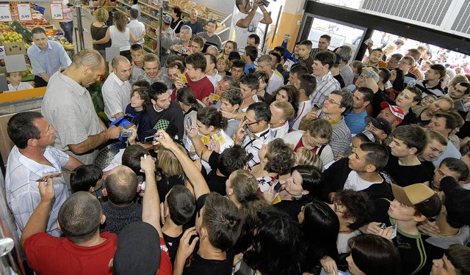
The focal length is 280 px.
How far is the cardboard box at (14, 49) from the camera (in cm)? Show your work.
Opposite edges: (4, 49), (25, 48)
Actual size ≈ 27.4 cm
Apparent size = √((25 − 4)² + (49 − 48)²) = 21 px
Distance from the camera = focal length × actual size / apparent size = 280 × 27.4 / 21 = 365.3 cm
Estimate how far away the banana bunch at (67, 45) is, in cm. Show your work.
Opposite edges: (57, 41), (74, 48)
Actual size ≈ 33.3 cm
Apparent size = √((74 − 57)² + (48 − 41)²) = 18 px
Distance from the camera = focal length × actual size / apparent size = 280 × 33.3 / 18 = 518.0 cm
